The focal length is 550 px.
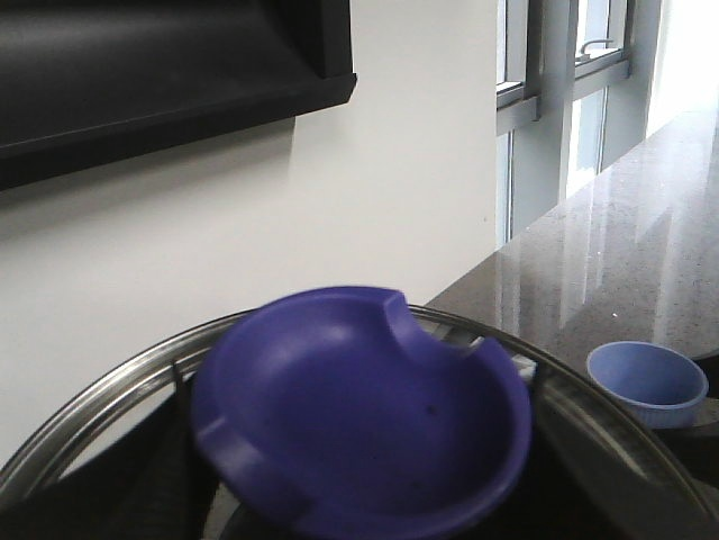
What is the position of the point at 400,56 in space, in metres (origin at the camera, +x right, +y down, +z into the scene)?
(0.043, -0.204, 0.596)

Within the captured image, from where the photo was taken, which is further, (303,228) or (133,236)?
(303,228)

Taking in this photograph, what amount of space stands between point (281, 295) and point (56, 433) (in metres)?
0.373

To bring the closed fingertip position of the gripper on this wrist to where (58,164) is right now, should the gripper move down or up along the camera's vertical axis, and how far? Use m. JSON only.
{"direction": "up", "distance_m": 0.078}

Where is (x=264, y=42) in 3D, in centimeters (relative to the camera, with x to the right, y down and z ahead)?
(-7.2, -15.4, 41.8)

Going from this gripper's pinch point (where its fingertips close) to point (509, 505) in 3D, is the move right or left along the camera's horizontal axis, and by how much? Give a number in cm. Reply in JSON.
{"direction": "right", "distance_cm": 2.6}

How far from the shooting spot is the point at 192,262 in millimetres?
441

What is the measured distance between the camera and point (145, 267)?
41.1cm

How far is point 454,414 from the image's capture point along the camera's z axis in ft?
0.343

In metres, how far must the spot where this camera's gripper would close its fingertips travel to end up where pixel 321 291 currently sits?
0.026

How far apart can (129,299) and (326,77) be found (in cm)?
22.4

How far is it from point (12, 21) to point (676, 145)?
1.410 metres

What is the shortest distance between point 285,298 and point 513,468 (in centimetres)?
5.8

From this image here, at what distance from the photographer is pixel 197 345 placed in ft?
0.596

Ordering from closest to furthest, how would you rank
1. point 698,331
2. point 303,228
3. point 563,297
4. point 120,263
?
point 120,263 → point 303,228 → point 698,331 → point 563,297

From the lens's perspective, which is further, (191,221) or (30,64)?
(191,221)

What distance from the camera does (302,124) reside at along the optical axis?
50.5 cm

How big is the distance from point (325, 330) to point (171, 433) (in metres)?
0.038

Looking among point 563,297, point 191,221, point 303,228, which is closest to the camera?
point 191,221

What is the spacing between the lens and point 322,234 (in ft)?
1.814

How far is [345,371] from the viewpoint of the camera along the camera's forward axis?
11.5 cm

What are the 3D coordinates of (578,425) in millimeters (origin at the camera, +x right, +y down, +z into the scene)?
(36, 29, 91)

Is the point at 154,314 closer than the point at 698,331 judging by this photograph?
Yes

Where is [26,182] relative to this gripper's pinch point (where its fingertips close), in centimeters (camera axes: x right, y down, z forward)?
(-17.4, -6.7, 17.6)

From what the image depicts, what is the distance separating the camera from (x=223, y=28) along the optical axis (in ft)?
1.296

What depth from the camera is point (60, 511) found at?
0.209ft

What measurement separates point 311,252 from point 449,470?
1.483 feet
